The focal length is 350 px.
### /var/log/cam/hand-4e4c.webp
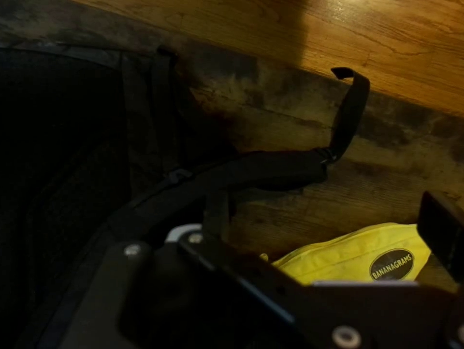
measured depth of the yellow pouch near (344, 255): 38.2 centimetres.
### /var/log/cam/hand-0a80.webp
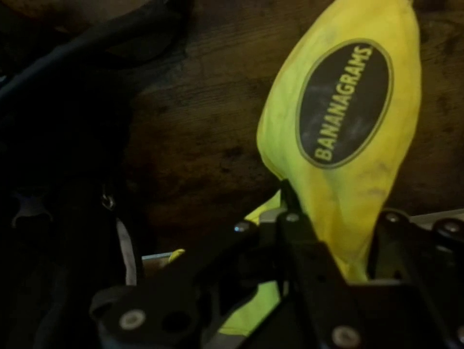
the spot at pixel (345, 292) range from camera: 8.0 centimetres.
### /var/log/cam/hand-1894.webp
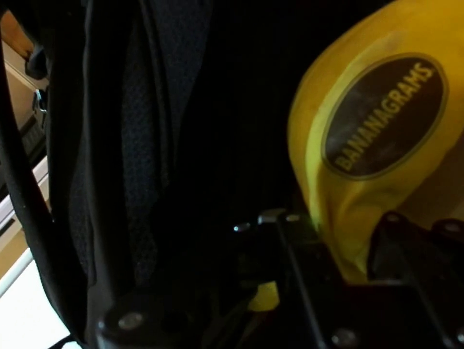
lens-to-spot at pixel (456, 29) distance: 12.2 centimetres.
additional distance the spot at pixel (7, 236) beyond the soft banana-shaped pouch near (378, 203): 145.8 centimetres.
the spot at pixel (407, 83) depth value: 12.3 centimetres.
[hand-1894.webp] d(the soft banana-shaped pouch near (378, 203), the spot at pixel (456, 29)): 6.8 centimetres.
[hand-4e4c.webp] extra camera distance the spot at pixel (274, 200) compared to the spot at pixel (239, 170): 8.3 centimetres.
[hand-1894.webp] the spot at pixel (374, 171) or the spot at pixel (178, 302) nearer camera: The spot at pixel (178, 302).
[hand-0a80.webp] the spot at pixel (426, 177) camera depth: 38.2 centimetres.
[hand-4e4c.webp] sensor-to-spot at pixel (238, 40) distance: 108.1 centimetres.
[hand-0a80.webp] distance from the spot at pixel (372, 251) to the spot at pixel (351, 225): 1.4 centimetres.
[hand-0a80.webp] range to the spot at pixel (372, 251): 13.5 centimetres.
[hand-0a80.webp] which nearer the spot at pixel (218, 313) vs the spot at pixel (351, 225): The spot at pixel (218, 313).
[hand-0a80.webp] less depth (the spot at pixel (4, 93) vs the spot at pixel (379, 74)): The spot at pixel (379, 74).
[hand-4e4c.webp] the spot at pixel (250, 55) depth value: 37.2 centimetres.
